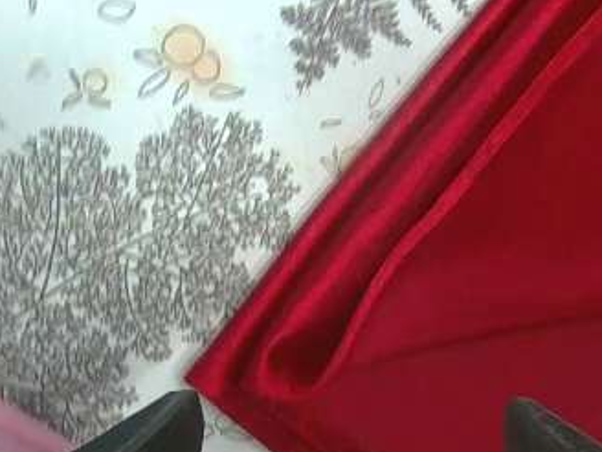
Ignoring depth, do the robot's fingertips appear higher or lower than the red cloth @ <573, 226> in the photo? The robot's fingertips are lower in the photo.
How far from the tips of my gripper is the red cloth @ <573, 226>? Close to 16.1 cm.
